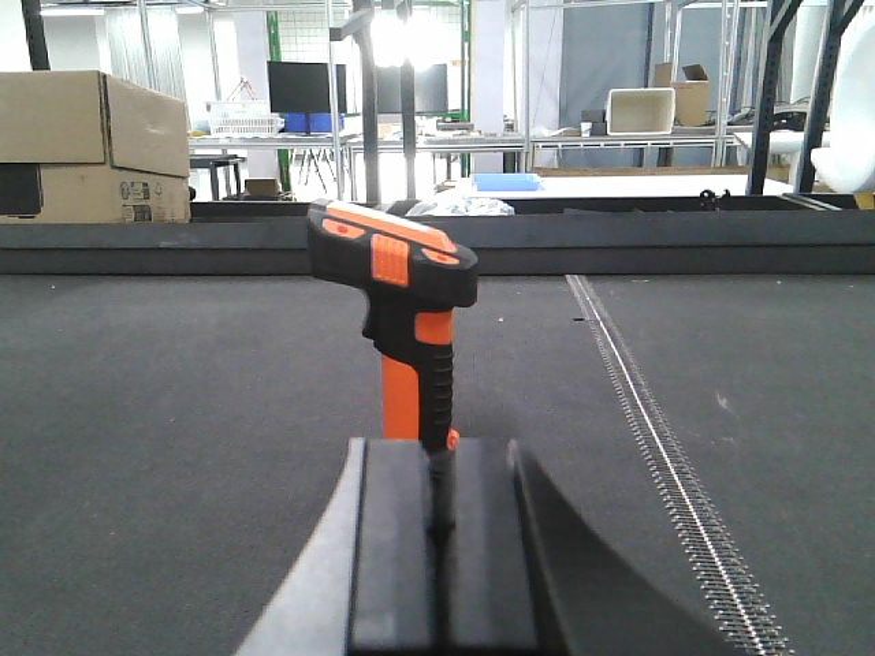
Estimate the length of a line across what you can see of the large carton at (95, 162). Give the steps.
Physical size ~ 21.7 cm
Edges: (95, 71), (95, 222)
Size in pixels = 222 - 71 = 151 px
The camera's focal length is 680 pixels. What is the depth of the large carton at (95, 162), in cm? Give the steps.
Depth = focal length * physical size / size in pixels = 680 * 21.7 / 151 = 97.7 cm
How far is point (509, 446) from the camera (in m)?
0.112
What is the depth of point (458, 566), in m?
0.087
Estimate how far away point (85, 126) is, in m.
0.996
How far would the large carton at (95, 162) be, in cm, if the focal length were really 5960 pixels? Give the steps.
Depth = focal length * physical size / size in pixels = 5960 * 21.7 / 151 = 856.5 cm
